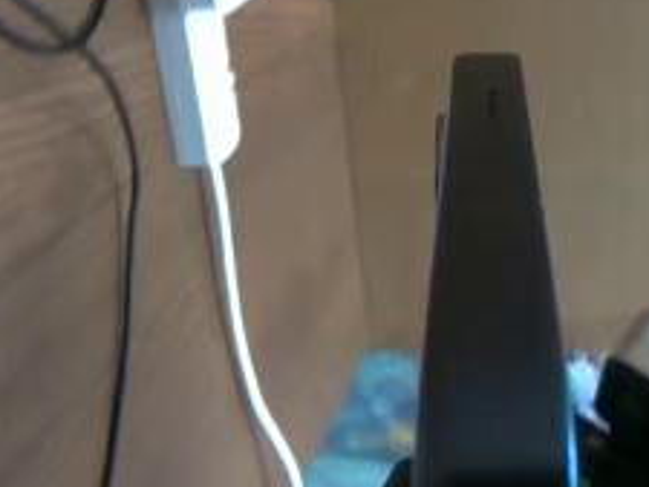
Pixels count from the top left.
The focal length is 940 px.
The spot at pixel (347, 422) sits deeper in the scene than the spot at pixel (402, 1), by 214mm.
The z-distance from the camera to the spot at pixel (304, 223) is 900mm.
Relative to the camera, the spot at pixel (523, 30) sits at a depth of 946mm.
The spot at pixel (621, 315) is at a depth of 1034mm.
The range from the camera to the spot at pixel (261, 427) is 787mm.
The distance from the camera to the spot at pixel (38, 142) is 500mm.
